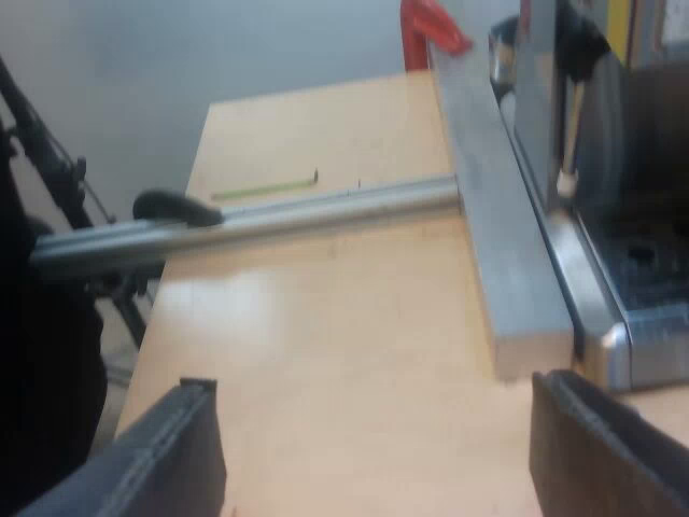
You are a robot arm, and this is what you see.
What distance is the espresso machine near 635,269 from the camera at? about 0.442 meters
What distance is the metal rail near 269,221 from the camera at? about 0.593 meters
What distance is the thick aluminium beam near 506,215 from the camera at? about 0.507 meters
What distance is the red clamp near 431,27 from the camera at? about 0.724 meters
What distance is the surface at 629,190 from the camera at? about 0.486 meters
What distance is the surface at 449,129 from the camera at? about 0.605 meters
